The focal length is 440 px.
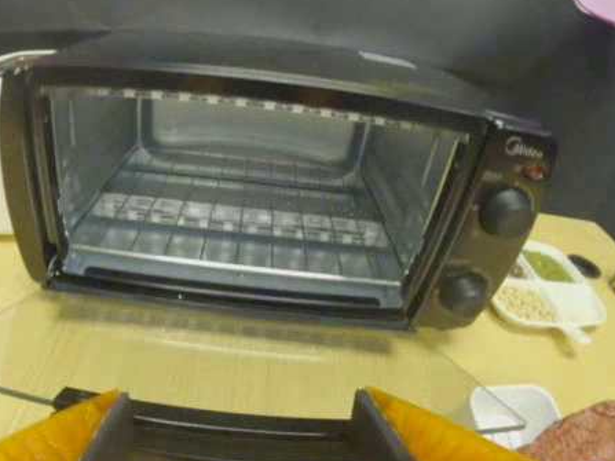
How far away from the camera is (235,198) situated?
402 millimetres

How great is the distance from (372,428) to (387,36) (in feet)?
1.911

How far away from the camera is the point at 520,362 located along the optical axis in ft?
1.084

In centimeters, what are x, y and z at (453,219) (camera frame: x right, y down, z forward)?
(9.3, -0.8, 27.1)

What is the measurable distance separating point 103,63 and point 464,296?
28.3cm

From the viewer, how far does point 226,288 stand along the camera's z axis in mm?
301

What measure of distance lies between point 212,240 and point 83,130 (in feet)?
0.454

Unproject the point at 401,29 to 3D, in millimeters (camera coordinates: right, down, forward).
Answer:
(141, -319, 553)

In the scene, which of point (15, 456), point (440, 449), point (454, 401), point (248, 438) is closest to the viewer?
point (15, 456)

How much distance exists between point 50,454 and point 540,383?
35.2 cm

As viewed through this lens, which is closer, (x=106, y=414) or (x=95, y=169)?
(x=106, y=414)

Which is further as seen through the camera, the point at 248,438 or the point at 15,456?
the point at 248,438

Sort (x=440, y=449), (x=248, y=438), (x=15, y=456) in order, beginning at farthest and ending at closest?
1. (x=248, y=438)
2. (x=440, y=449)
3. (x=15, y=456)

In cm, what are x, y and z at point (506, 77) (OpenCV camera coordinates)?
(31.9, -26.7, 60.2)

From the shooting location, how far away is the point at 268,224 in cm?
37.4

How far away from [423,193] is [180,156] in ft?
0.896

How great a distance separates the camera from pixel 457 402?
0.284 meters

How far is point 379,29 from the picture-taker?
21.68 inches

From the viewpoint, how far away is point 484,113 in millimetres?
241

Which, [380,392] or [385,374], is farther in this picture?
[385,374]

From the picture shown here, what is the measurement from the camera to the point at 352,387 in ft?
0.935

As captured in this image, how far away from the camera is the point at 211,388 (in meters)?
0.261

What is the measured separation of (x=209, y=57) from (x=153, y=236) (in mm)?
159
